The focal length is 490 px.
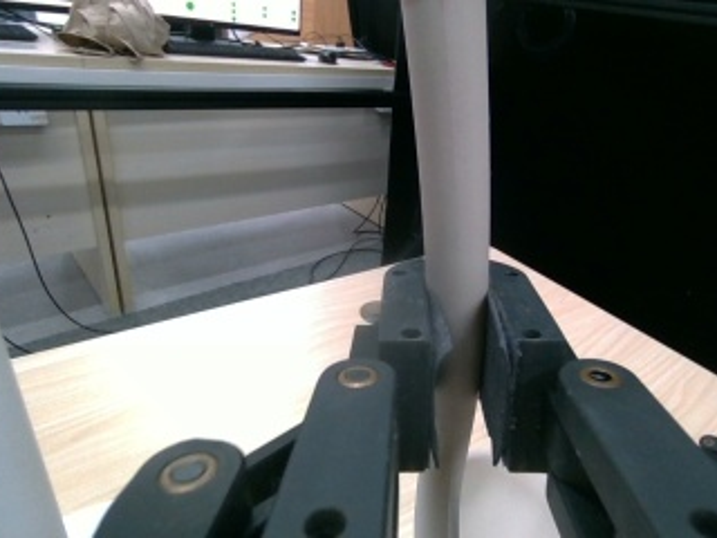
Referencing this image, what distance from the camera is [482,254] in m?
0.089

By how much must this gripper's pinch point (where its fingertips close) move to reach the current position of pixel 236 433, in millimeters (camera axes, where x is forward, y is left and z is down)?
(261, 111, 115)

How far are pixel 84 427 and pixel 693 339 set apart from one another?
121.6cm

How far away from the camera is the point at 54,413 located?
377 mm

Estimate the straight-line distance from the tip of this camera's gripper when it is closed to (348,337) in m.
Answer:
0.381

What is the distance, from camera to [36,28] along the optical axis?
129.0 cm

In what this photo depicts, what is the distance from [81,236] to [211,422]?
3.752 ft

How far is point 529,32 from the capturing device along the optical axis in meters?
1.307

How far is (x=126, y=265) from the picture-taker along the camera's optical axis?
1440 millimetres

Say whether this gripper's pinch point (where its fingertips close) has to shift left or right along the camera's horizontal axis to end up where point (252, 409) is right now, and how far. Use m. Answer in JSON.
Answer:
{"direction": "left", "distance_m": 0.104}

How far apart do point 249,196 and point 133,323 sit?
512 mm

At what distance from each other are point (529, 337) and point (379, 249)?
6.603 ft

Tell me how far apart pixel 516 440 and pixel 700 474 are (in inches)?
1.22

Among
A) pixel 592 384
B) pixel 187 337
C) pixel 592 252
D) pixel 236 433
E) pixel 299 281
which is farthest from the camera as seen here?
pixel 299 281

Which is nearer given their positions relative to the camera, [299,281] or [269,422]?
[269,422]

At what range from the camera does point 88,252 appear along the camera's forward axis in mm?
1432

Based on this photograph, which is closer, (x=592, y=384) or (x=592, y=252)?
(x=592, y=384)

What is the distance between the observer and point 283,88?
1.183 meters

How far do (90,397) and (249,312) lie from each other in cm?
15.9

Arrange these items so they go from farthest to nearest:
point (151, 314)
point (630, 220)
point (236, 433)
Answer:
1. point (151, 314)
2. point (630, 220)
3. point (236, 433)

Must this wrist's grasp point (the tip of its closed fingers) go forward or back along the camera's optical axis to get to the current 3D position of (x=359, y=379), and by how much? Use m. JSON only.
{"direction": "back", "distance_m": 0.039}

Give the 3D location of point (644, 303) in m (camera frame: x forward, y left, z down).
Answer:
(1.158, -0.720, 0.088)

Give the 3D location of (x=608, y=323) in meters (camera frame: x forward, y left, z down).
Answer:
(0.555, -0.299, 0.066)

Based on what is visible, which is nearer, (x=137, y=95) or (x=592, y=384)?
(x=592, y=384)

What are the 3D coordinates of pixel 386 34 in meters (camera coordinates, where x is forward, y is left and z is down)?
(1.937, -0.115, -0.936)

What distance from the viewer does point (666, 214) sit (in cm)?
106.9

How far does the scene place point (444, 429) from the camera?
0.337 ft
